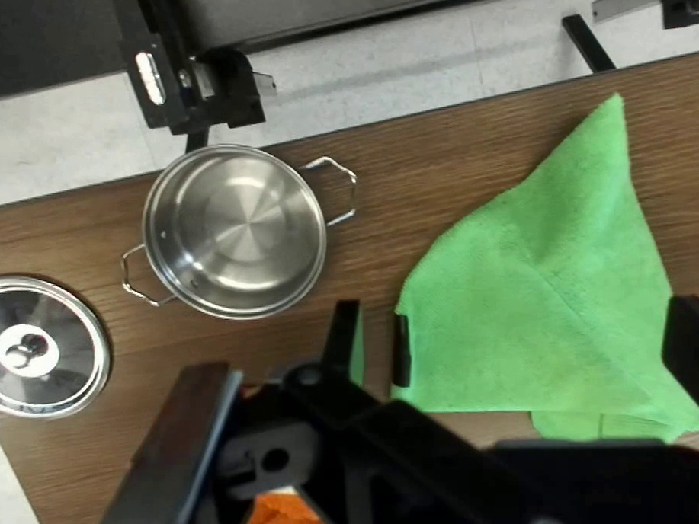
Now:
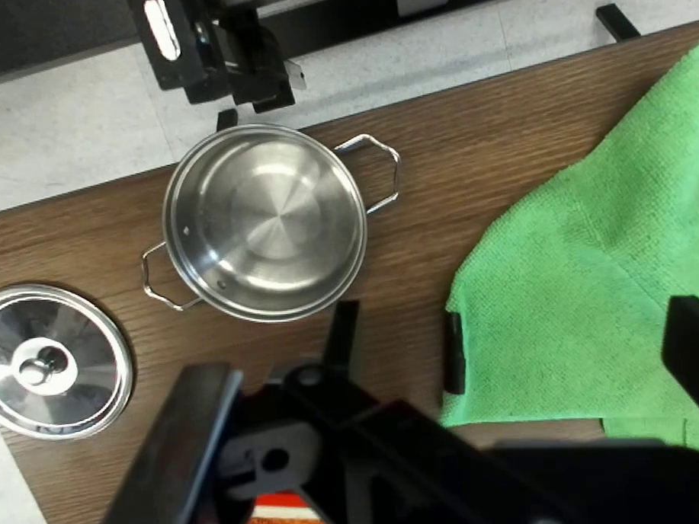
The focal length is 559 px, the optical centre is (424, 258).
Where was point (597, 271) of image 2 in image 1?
[526, 283]
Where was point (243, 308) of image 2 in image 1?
[213, 306]
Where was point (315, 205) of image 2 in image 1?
[280, 214]
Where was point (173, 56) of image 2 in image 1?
[160, 101]
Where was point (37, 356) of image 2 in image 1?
[21, 342]
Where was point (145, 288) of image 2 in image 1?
[124, 284]
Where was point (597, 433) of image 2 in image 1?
[529, 425]
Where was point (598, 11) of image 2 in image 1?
[564, 20]
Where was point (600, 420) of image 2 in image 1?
[528, 413]
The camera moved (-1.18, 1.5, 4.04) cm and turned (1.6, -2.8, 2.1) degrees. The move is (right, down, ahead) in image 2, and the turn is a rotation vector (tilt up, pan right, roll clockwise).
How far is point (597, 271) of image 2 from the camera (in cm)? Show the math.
Match in image 1: (526, 283)
Lens distortion: small
Corrected for the turn = (526, 283) rotated by (-1.6, 2.8, -2.1) degrees = (556, 295)
Shift in x = 556 - 597 = -41 px
Pixels from centre = 556 - 424 = 132 px
Depth = (focal length * move right - pixels from centre * move ahead) / shift = (559 * (-1.18) - 132 * 4.04) / (-41) = (-659.62 - 533.28) / (-41) = -1192.9 / (-41) = 29.1 cm
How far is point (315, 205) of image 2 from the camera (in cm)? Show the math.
Match in image 1: (280, 214)
Lens distortion: small
Corrected for the turn = (280, 214) rotated by (-1.6, 2.8, -2.1) degrees = (308, 235)
Shift in y = 235 - 205 = 30 px
Pixels from centre = 235 - 258 = -23 px
Depth = (focal length * move down - pixels from centre * move ahead) / shift = (559 * 1.5 - (-23) * 4.04) / 30 = (838.5 - (-92.92)) / 30 = 931.42 / 30 = 31.0 cm
